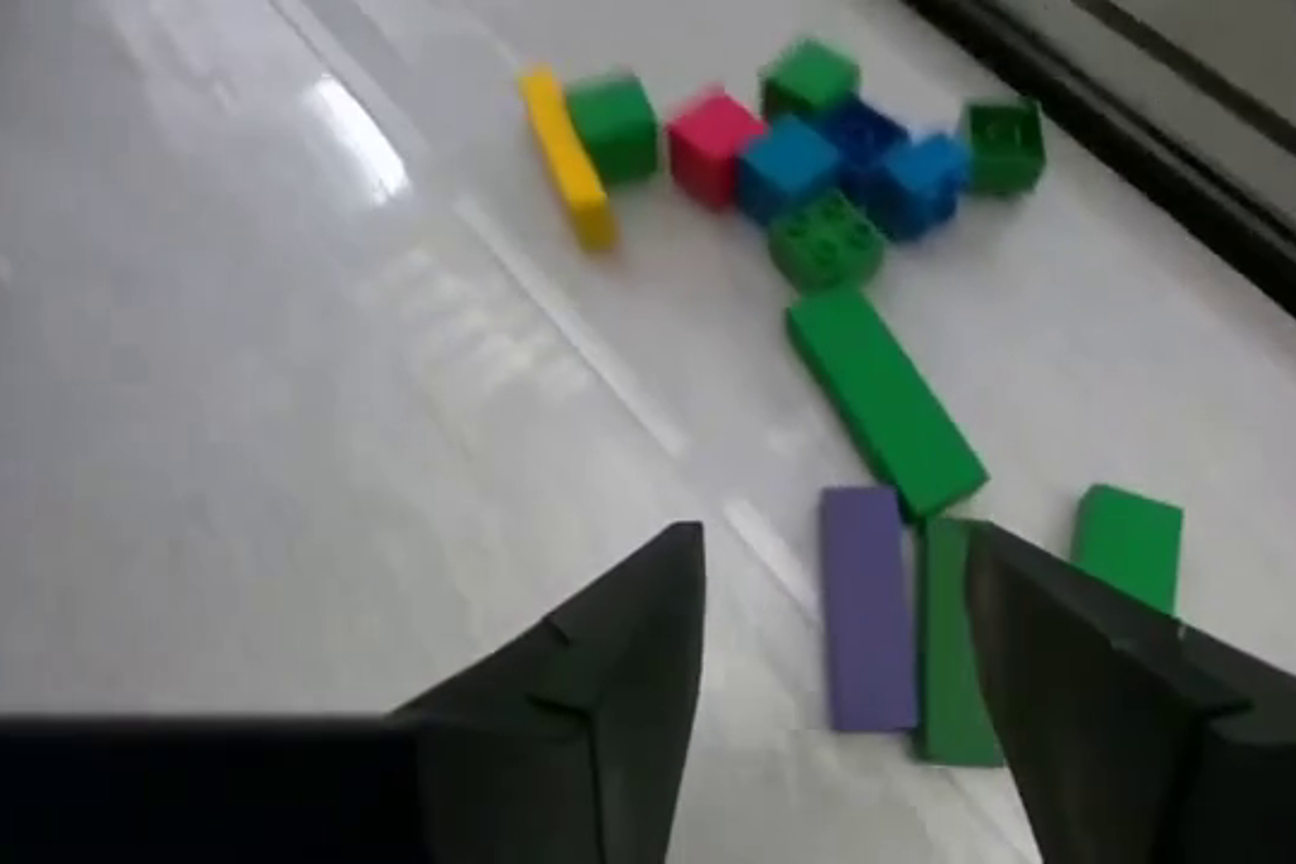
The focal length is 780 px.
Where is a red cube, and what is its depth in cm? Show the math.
Pixel: (711, 130)
Opposite edges: (682, 186), (740, 107)
Span in the image = √((740 - 682)² + (186 - 107)²) = 98 px
Actual span ≈ 3.9 cm
Distance from the camera = focal length × actual span / span in the image = 780 × 3.9 / 98 = 31.0 cm
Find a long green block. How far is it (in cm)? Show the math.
Pixel: (910, 442)
Opposite edges: (808, 296), (952, 503)
Span in the image = √((952 - 808)² + (503 - 296)²) = 252 px
Actual span ≈ 9.1 cm
Distance from the camera = focal length × actual span / span in the image = 780 × 9.1 / 252 = 28.2 cm
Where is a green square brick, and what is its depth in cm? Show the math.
Pixel: (610, 109)
Opposite edges: (594, 79), (642, 176)
Span in the image = √((642 - 594)² + (176 - 79)²) = 108 px
Actual span ≈ 4.1 cm
Distance from the camera = focal length × actual span / span in the image = 780 × 4.1 / 108 = 29.6 cm
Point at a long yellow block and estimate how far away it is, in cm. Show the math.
Pixel: (567, 164)
Opposite edges: (529, 70), (606, 249)
Span in the image = √((606 - 529)² + (249 - 70)²) = 195 px
Actual span ≈ 8.1 cm
Distance from the camera = focal length × actual span / span in the image = 780 × 8.1 / 195 = 32.4 cm
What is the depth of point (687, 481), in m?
0.274
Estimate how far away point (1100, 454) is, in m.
0.281
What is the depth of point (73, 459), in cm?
27.2
